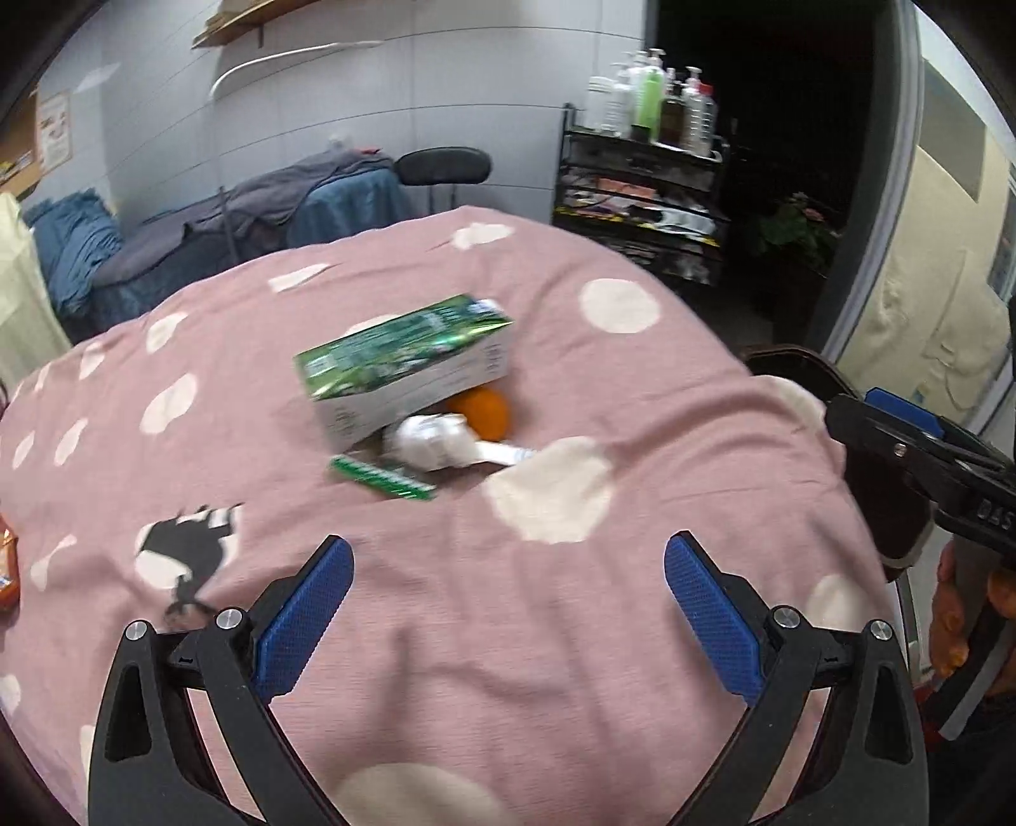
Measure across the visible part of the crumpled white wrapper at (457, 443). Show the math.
Physical size ~ 3.0 cm
Opposite edges: (455, 413), (459, 468)
Apparent size = sqrt((459 - 455)**2 + (468 - 413)**2) = 55 px
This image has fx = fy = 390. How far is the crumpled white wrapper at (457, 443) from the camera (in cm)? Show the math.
Distance from the camera = focal length * physical size / apparent size = 390 * 3.0 / 55 = 21.3 cm
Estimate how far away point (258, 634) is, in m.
0.062
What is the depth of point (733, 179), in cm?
213.5
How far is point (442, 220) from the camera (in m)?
0.402
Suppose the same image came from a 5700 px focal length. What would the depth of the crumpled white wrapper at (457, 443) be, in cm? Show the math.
Distance from the camera = focal length * physical size / apparent size = 5700 * 3.0 / 55 = 310.9 cm
